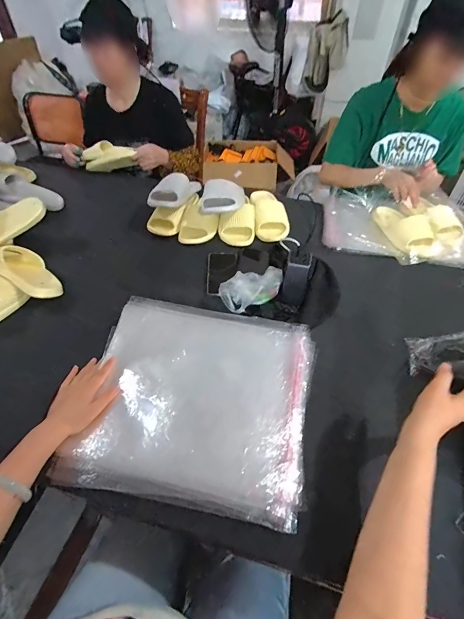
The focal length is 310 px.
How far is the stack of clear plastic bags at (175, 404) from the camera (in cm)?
55.5
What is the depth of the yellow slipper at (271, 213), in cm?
98.5
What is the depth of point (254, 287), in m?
0.67
